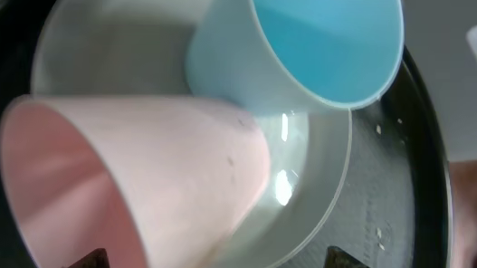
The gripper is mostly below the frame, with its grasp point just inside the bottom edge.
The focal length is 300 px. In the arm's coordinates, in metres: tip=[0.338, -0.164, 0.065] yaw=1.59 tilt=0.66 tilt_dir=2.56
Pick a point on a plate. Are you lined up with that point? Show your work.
Plate: pixel (112, 46)
Where the gripper would land if lowered vertically: (162, 227)
Offset right in the image: about -0.030 m
Offset up in the image: about 0.096 m
Image right, in the arm's axes = (cos(yaw), sin(yaw)) = (cos(1.59), sin(1.59)) = (-0.019, 1.000)
Image up, in the arm's axes = (-sin(yaw), cos(yaw)) = (-1.000, -0.019)
Move = offset right * image right + offset up * image up = -0.030 * (-0.019, 1.000) + 0.096 * (-1.000, -0.019) = (-0.095, -0.032) m
Goal = tip + move = (0.338, -0.164) + (-0.095, -0.032) = (0.243, -0.196) m
Length of the move = sqrt((-0.095)^2 + (-0.032)^2) = 0.100 m
Lined up (within 0.02 m)? 0.100 >= 0.02, so no
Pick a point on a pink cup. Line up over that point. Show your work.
Pink cup: pixel (134, 172)
Where the gripper would land if lowered vertically: (162, 227)
Offset right in the image: about -0.028 m
Offset up in the image: about 0.029 m
Image right, in the arm's axes = (cos(yaw), sin(yaw)) = (cos(1.59), sin(1.59)) = (-0.019, 1.000)
Image up, in the arm's axes = (-sin(yaw), cos(yaw)) = (-1.000, -0.019)
Move = offset right * image right + offset up * image up = -0.028 * (-0.019, 1.000) + 0.029 * (-1.000, -0.019) = (-0.028, -0.029) m
Goal = tip + move = (0.338, -0.164) + (-0.028, -0.029) = (0.310, -0.193) m
Length of the move = sqrt((-0.028)^2 + (-0.029)^2) = 0.040 m
Lined up to begin with (within 0.02 m)? 0.040 >= 0.02, so no
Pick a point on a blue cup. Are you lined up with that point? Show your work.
Blue cup: pixel (315, 37)
Where the gripper would land if lowered vertically: (162, 227)
Offset right in the image: about 0.062 m
Offset up in the image: about 0.099 m
Image right, in the arm's axes = (cos(yaw), sin(yaw)) = (cos(1.59), sin(1.59)) = (-0.019, 1.000)
Image up, in the arm's axes = (-sin(yaw), cos(yaw)) = (-1.000, -0.019)
Move = offset right * image right + offset up * image up = 0.062 * (-0.019, 1.000) + 0.099 * (-1.000, -0.019) = (-0.100, 0.060) m
Goal = tip + move = (0.338, -0.164) + (-0.100, 0.060) = (0.238, -0.104) m
Length of the move = sqrt((-0.100)^2 + 0.060^2) = 0.117 m
Lined up (within 0.02 m)? 0.117 >= 0.02, so no
